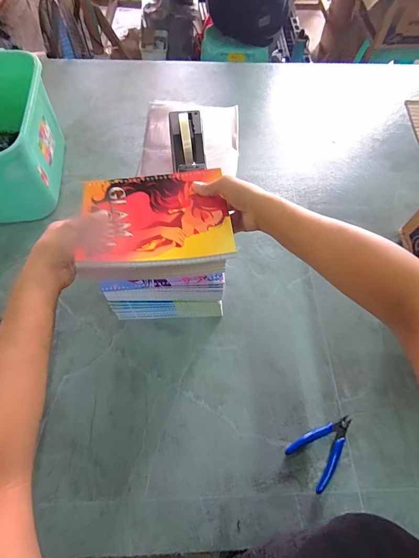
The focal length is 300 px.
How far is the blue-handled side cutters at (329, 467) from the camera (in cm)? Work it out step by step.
Edges: (347, 416), (318, 494)
Physical size ~ 13.5 cm
Size in pixels = sqrt((347 - 318)**2 + (494 - 416)**2) = 83 px
Distance = focal length * physical size / size in pixels = 300 * 13.5 / 83 = 48.8 cm
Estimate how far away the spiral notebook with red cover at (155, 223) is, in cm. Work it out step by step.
Edges: (75, 258), (235, 242)
Physical size ~ 21.7 cm
Size in pixels = sqrt((235 - 75)**2 + (258 - 242)**2) = 161 px
Distance = focal length * physical size / size in pixels = 300 * 21.7 / 161 = 40.4 cm
